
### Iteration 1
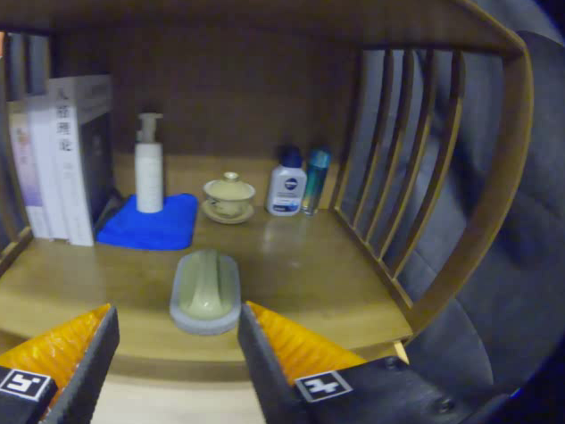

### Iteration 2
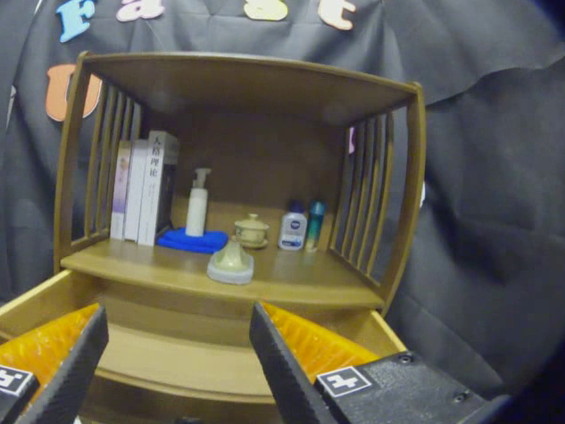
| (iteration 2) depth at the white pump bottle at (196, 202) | 25.6 inches. |

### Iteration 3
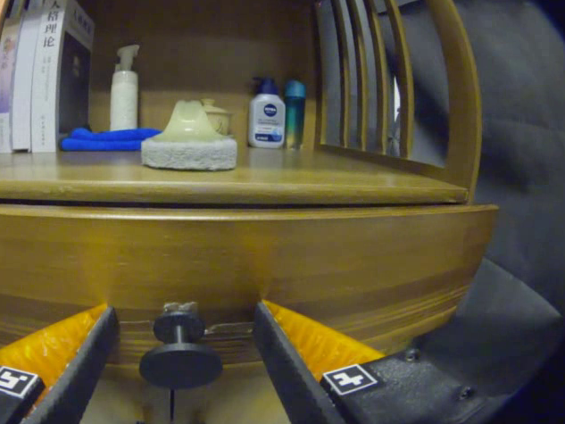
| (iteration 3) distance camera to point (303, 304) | 6.5 inches. |
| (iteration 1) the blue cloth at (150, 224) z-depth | 15.3 inches. |
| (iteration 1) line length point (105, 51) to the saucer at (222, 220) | 14.8 inches. |
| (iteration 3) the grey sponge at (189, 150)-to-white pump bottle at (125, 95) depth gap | 7.0 inches. |
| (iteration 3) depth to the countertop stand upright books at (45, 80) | 8.7 inches. |
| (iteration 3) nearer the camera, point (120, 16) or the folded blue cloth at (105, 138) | The folded blue cloth at (105, 138). |
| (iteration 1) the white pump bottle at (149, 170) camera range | 16.0 inches. |
